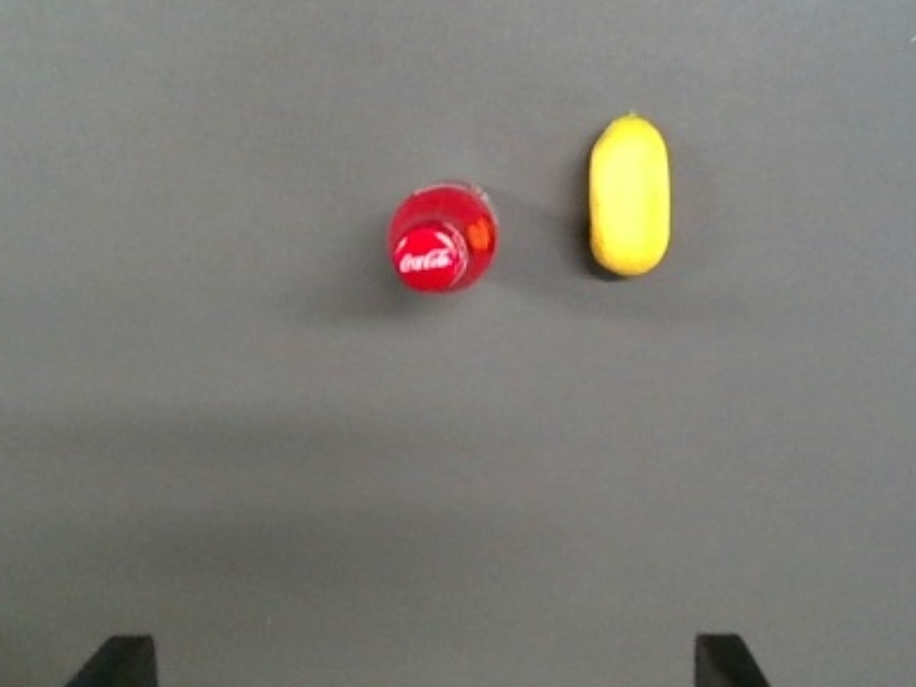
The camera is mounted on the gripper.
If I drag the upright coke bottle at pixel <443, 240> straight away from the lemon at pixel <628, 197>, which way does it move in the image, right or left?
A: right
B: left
B
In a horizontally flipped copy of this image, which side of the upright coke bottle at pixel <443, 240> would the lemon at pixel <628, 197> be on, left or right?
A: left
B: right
A
